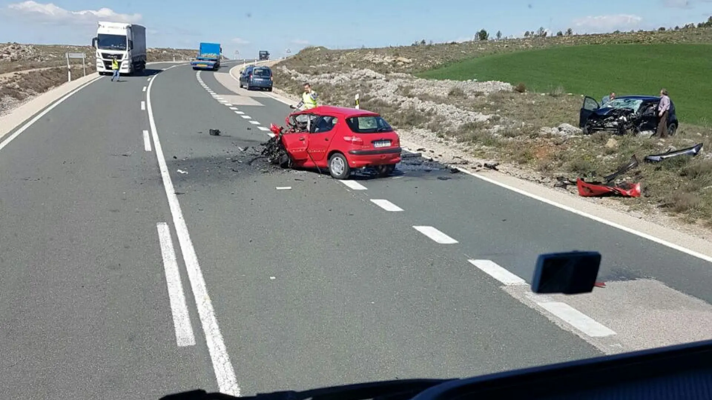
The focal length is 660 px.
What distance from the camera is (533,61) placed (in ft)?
196

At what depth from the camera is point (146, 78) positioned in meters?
50.9

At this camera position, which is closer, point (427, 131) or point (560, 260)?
point (560, 260)

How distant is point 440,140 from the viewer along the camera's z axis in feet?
70.5

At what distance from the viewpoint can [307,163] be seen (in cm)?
1509

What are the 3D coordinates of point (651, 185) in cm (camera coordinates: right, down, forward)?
(603, -30, 1352)

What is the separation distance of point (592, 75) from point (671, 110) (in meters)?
31.7

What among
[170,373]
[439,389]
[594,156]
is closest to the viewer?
[439,389]

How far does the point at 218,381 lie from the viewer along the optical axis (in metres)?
4.91

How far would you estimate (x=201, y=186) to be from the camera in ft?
43.5

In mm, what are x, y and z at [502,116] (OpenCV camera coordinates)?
(5221, -2971, 23641)

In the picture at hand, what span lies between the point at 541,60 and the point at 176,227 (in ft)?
187

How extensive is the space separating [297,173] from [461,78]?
35451 mm

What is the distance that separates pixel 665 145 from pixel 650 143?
1.83ft

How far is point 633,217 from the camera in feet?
37.7

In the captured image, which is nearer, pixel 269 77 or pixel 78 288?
pixel 78 288

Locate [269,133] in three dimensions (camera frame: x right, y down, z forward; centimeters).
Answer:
(-294, -225, 2248)

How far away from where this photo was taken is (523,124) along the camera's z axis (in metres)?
21.4

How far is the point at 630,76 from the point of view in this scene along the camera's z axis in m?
49.5

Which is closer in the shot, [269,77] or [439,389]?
[439,389]

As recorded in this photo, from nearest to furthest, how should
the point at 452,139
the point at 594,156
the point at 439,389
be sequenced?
the point at 439,389
the point at 594,156
the point at 452,139

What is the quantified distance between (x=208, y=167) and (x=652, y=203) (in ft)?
31.3

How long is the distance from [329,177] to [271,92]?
3015cm
